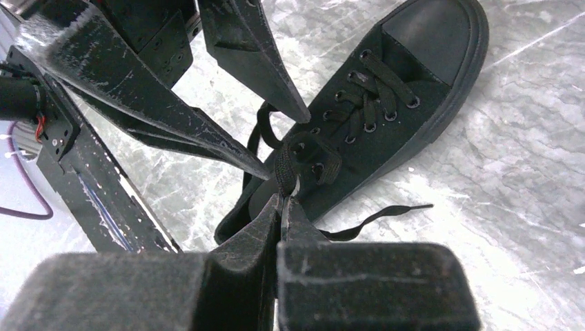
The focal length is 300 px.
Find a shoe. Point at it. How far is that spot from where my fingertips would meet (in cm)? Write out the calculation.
Where the fingertips would meet: pixel (286, 201), depth ≈ 14.9 cm
Shoe: pixel (384, 107), depth ≈ 20.5 cm
Ahead = object depth - fingertip depth = 20.5 - 14.9 = 5.6 cm
Right of the fingertips ≈ 6.5 cm
Down from the fingertips ≈ -5.8 cm
Total distance = sqrt(ahead^2 + right^2 + down^2) = sqrt(5.6^2 + 6.5^2 + (-5.8)^2) = 10.4 cm
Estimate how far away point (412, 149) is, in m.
0.220
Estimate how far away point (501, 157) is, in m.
0.218
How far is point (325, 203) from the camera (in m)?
0.240
